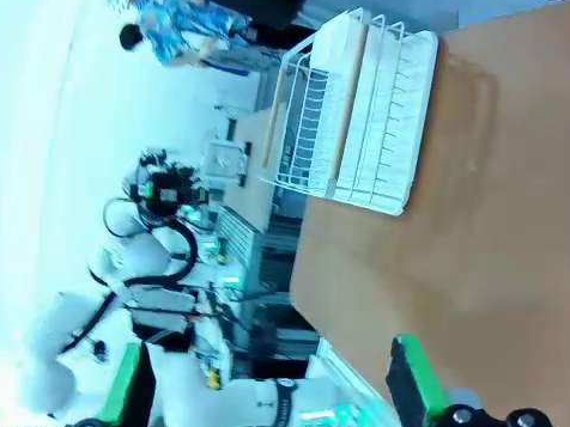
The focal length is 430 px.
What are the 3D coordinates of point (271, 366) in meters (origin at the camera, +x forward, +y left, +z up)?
(2.227, 0.072, -0.819)

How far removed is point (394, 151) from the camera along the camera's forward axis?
724 mm

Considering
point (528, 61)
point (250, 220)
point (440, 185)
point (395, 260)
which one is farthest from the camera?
point (250, 220)

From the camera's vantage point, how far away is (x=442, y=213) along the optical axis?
0.587 metres

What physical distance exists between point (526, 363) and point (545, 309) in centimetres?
6.2

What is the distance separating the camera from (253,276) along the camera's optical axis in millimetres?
2013

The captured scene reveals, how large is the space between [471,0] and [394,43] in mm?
1509

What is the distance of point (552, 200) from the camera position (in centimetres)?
40.6

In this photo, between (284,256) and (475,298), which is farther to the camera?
(284,256)

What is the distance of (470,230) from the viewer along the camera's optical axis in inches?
20.83

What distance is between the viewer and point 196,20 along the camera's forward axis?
2268 millimetres

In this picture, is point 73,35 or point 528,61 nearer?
point 528,61

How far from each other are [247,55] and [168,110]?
80.31 inches

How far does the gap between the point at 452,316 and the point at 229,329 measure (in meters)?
1.731

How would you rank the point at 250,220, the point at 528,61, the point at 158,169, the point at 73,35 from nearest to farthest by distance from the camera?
the point at 528,61, the point at 158,169, the point at 250,220, the point at 73,35

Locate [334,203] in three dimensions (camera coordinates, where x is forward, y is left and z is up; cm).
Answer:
(93.6, -10.7, 2.1)

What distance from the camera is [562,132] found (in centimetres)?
40.1

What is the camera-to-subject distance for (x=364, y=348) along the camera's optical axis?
723 millimetres

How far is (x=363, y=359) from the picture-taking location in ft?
2.353

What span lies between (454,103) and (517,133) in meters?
0.146

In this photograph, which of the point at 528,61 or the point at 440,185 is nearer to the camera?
the point at 528,61

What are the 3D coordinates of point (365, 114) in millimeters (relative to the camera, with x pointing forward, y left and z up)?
(819, -156, 194)

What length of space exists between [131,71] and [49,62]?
3.564 ft
